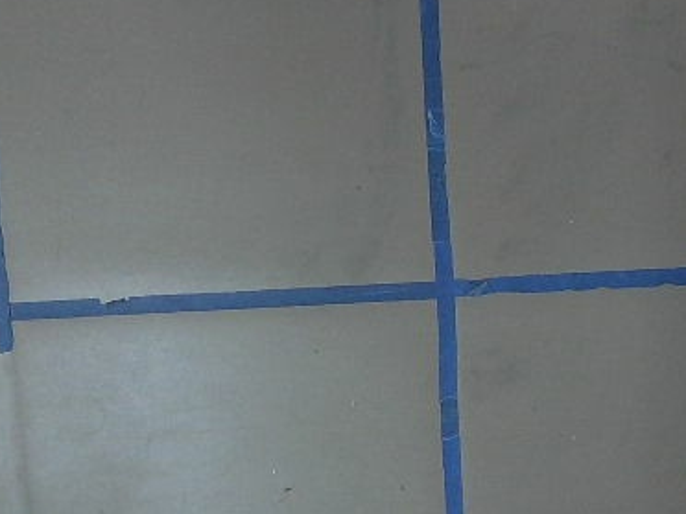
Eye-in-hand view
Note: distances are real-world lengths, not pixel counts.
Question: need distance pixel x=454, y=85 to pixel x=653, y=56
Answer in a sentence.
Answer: It's about 11 cm.

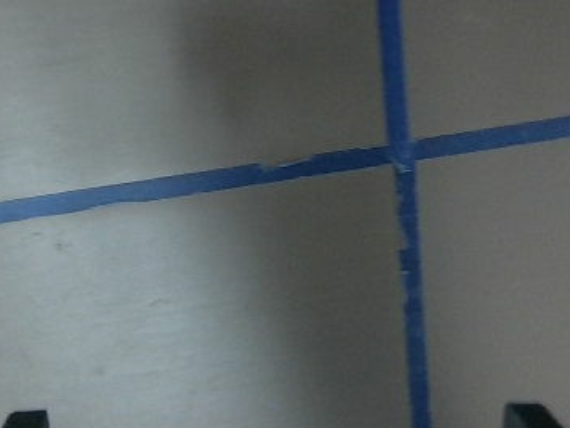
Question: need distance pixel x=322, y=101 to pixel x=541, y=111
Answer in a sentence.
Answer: It's about 10 cm.

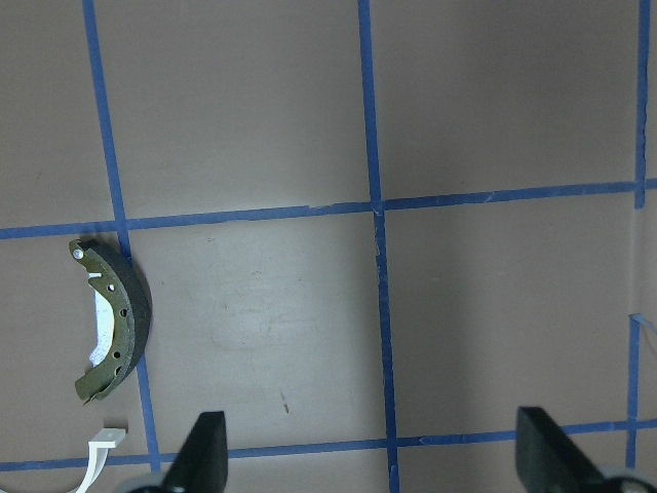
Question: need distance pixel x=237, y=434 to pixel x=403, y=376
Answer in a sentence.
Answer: It's about 18 cm.

